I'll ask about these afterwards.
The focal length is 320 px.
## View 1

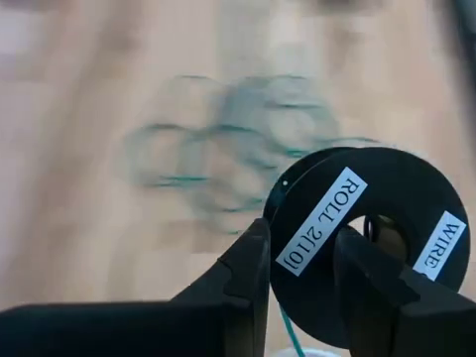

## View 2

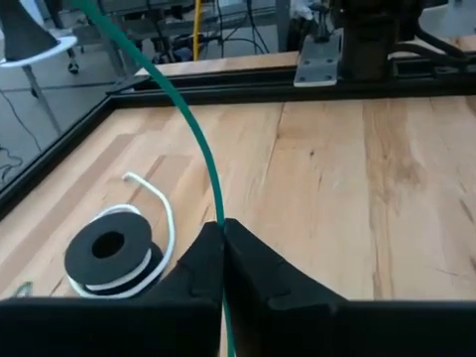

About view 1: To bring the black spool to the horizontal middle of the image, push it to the left.
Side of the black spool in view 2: left.
